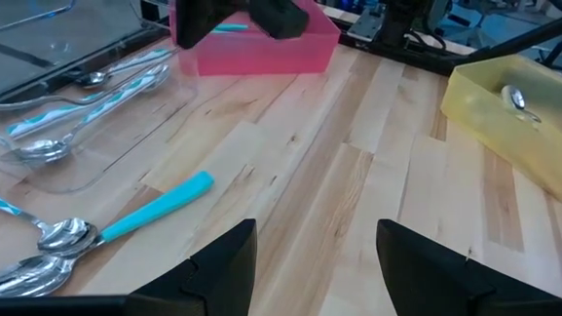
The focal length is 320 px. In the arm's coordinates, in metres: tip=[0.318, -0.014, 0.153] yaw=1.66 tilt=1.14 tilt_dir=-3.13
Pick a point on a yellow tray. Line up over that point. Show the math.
Yellow tray: pixel (548, 147)
Spot straight below the gripper: below the image
Error right in the image ≈ 0.324 m
Error up in the image ≈ 0.229 m
Image right, in the arm's axes = (cos(yaw), sin(yaw)) = (cos(1.66), sin(1.66)) = (-0.089, 0.996)
Image up, in the arm's axes = (-sin(yaw), cos(yaw)) = (-0.996, -0.089)
Move = error right × image right + error up × image up = 0.324 × (-0.089, 0.996) + 0.229 × (-0.996, -0.089) = (-0.257, 0.302) m
New position = tip + move = (0.318, -0.014) + (-0.257, 0.302) = (0.061, 0.288) m
Length of the move = √((-0.257)² + 0.302²) = 0.397 m
Lined up before moving (within 0.02 m)? 0.397 ≥ 0.02, so no
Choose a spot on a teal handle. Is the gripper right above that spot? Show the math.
Teal handle: pixel (195, 186)
Spot straight below the gripper: below the image
Error right in the image ≈ -0.081 m
Error up in the image ≈ 0.150 m
Image right, in the arm's axes = (cos(yaw), sin(yaw)) = (cos(1.66), sin(1.66)) = (-0.089, 0.996)
Image up, in the arm's axes = (-sin(yaw), cos(yaw)) = (-0.996, -0.089)
Move = error right × image right + error up × image up = -0.081 × (-0.089, 0.996) + 0.150 × (-0.996, -0.089) = (-0.142, -0.094) m
New position = tip + move = (0.318, -0.014) + (-0.142, -0.094) = (0.176, -0.108) m
Length of the move = √((-0.142)² + (-0.094)²) = 0.170 m
Lined up (within 0.02 m)? 0.170 ≥ 0.02, so no
